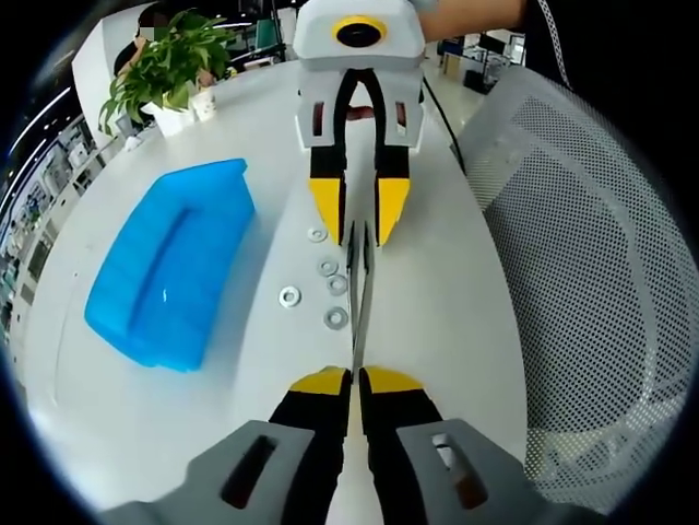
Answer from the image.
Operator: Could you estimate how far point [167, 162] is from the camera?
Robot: 0.297 m.
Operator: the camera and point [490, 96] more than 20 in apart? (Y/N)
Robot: N.
